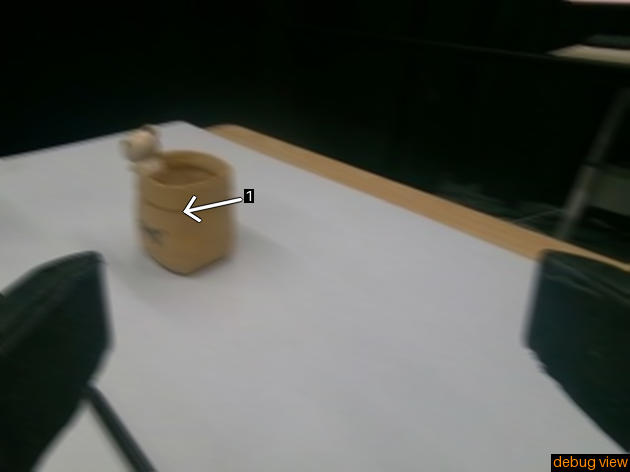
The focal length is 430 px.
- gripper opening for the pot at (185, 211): 7 cm
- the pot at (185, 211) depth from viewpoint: 31 cm
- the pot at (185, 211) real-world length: 10 cm
